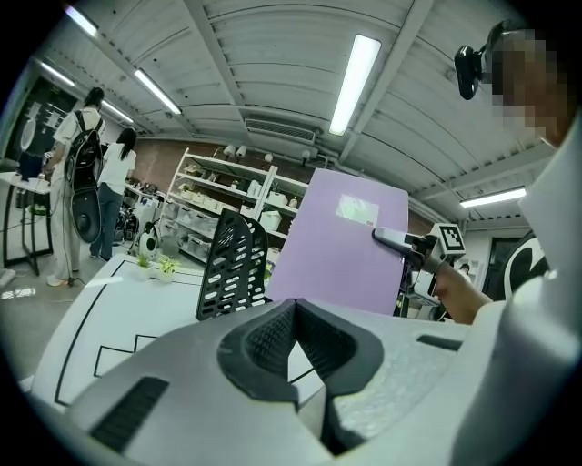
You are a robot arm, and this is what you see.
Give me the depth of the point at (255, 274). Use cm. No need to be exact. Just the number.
35
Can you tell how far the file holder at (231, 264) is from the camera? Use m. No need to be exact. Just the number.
0.29
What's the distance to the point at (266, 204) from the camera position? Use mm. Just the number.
2315
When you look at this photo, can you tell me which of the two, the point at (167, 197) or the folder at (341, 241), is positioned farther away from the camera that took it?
point at (167, 197)
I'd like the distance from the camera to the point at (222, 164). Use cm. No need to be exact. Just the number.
229
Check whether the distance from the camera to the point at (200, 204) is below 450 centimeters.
yes
